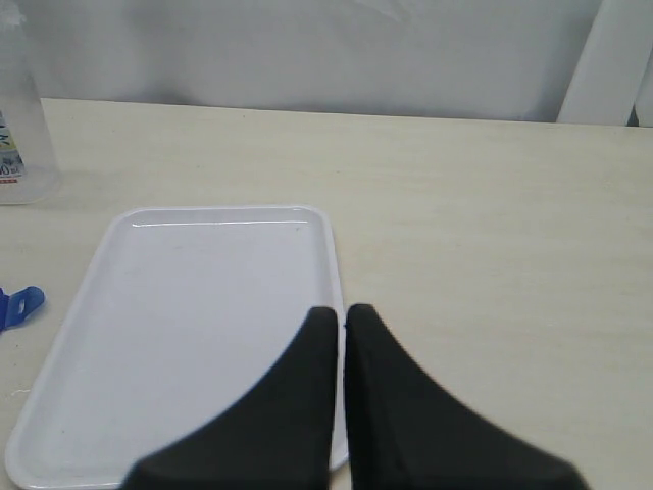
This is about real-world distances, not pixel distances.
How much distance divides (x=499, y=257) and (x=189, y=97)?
1.569ft

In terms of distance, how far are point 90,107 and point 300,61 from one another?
280 millimetres

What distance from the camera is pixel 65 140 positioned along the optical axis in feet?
1.913

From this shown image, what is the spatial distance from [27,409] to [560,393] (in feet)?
1.065

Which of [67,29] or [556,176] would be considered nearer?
[556,176]

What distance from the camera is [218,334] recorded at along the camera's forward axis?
1.169 ft

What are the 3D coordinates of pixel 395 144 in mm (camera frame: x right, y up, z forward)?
(85, 96, 606)

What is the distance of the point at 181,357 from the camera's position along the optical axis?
1.111 ft

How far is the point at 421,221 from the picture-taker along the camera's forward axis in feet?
1.566

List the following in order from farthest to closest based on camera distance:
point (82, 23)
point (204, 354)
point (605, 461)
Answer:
point (82, 23) → point (204, 354) → point (605, 461)

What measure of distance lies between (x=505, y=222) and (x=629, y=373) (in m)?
0.176

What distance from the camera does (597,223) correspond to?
48.5 centimetres

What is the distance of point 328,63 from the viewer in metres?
0.662

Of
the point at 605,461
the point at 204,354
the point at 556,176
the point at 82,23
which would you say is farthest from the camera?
the point at 82,23

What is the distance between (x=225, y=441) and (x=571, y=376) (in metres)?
0.335

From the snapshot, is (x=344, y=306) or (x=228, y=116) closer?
(x=344, y=306)

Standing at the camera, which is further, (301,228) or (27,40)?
(27,40)

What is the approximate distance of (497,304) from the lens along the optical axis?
0.389 meters

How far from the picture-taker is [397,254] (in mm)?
435

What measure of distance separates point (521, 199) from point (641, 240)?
10.9cm

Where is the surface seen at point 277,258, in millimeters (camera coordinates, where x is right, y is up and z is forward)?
(-41, -29, 425)

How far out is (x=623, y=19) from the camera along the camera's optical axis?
22.80 inches

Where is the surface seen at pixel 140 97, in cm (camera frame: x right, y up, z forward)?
(-25.8, 17.7, 70.7)
